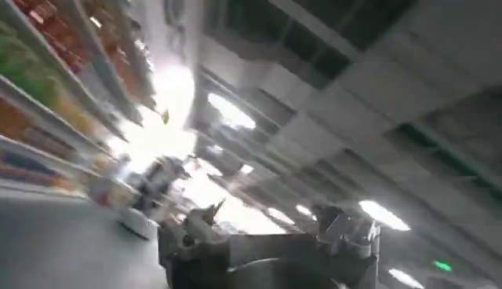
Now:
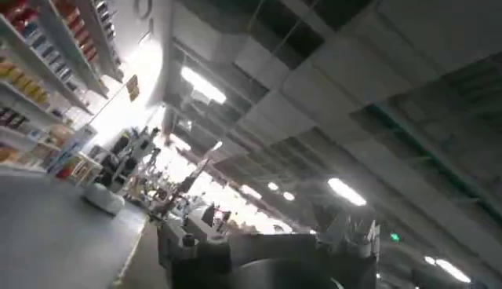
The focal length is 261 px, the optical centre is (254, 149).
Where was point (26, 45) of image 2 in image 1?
[77, 83]
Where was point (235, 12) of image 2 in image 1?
[261, 41]
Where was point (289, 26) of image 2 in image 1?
[314, 49]
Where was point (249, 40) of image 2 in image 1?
[274, 66]
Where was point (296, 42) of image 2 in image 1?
[322, 64]
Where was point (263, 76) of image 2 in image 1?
[290, 100]
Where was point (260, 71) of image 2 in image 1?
[287, 94]
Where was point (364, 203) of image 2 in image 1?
[405, 227]
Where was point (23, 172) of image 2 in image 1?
[68, 198]
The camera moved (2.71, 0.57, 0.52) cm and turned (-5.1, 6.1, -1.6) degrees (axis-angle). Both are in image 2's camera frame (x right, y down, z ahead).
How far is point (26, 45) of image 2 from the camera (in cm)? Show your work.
Same point in image 1: (77, 83)
Lens distortion: small
With the camera's turn undone = (77, 83) rotated by (5.1, -6.1, 1.6) degrees = (29, 45)
Disparity in x = 29 - 26 = 3 px, too small to triangulate
Depth ≈ 185.1 cm
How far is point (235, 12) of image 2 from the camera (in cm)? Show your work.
Same point in image 1: (261, 41)
Lens distortion: small
With the camera's turn undone = (261, 41) rotated by (5.1, -6.1, 1.6) degrees = (236, 12)
Disparity in x = 236 - 235 = 1 px, too small to triangulate
Depth ≈ 477.5 cm
